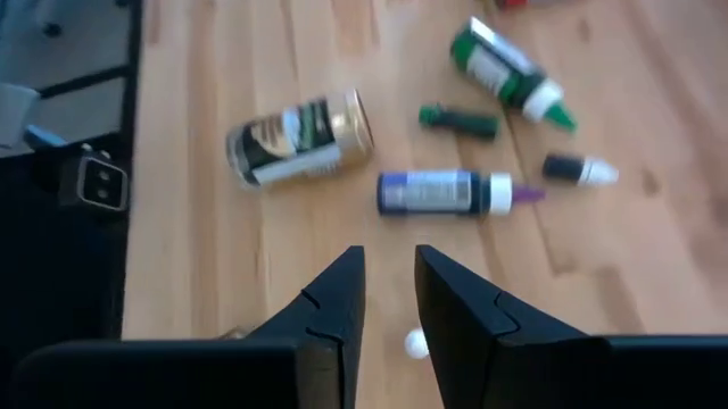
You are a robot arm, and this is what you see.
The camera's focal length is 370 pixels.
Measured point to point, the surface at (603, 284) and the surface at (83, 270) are 44.5cm apart.
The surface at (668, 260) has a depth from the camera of 24.8cm.
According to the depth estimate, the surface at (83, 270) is 35.0cm from the camera.
